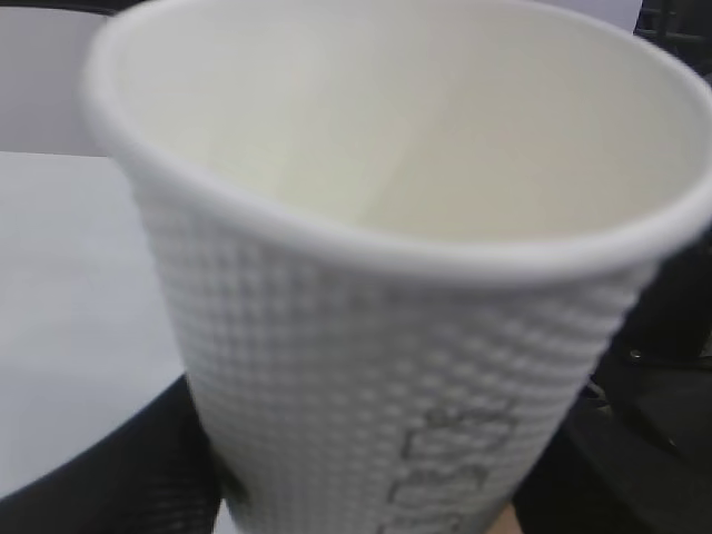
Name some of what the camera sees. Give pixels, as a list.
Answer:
- cup [389,368]

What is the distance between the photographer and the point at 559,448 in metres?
0.087

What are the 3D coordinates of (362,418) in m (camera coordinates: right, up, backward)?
(0.000, -0.021, -0.068)

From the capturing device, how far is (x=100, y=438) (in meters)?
0.304

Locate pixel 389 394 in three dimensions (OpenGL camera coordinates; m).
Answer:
(0.004, -0.017, -0.065)

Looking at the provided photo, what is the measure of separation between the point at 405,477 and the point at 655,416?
26.1 centimetres

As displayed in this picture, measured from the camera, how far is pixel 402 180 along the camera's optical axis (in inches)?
4.98

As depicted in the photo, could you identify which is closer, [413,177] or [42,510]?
[42,510]

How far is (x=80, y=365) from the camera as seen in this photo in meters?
0.343

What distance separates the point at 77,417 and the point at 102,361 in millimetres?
43

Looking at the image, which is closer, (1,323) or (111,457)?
(111,457)

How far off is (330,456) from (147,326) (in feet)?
1.103

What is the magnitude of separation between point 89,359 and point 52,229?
0.155 m

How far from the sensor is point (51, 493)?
0.069m

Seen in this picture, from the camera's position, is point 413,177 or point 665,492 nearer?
point 665,492

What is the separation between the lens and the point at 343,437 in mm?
71

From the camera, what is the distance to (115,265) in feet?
1.399

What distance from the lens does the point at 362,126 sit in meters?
0.120
